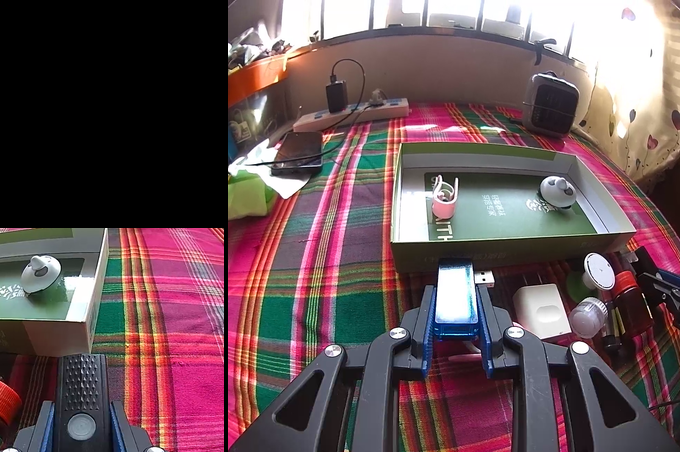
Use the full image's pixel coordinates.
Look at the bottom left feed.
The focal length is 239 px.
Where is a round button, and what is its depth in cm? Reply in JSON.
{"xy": [81, 427], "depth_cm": 10.8}
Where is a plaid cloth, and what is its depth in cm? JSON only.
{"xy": [216, 341], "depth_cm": 15.6}
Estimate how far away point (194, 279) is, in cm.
20.7
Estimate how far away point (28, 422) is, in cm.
13.5
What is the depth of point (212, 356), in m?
0.15
